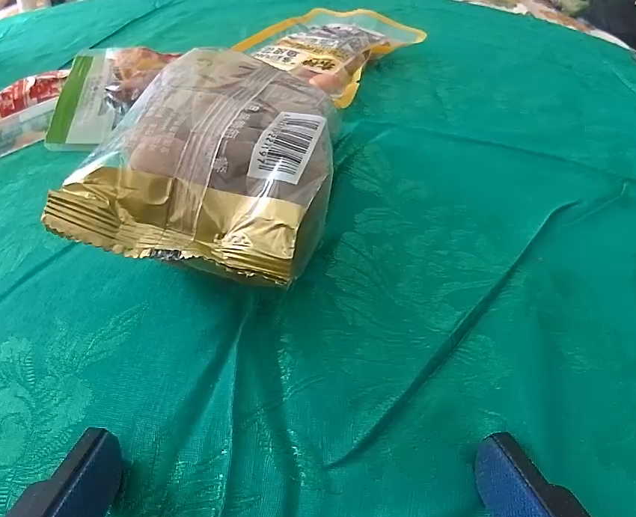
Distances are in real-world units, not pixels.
The estimated distance from the spot at pixel (628, 469) to the spot at pixel (135, 242) is 15.9 cm.
In camera coordinates, the spot at pixel (96, 170) has a depth of 11.6 cm.
As for the spot at pixel (123, 271) and the spot at pixel (628, 469), the farther away is the spot at pixel (123, 271).
The camera sees the spot at pixel (173, 490) at a depth of 10.3 cm.
The camera sees the spot at pixel (135, 242) at a depth of 11.7 cm.
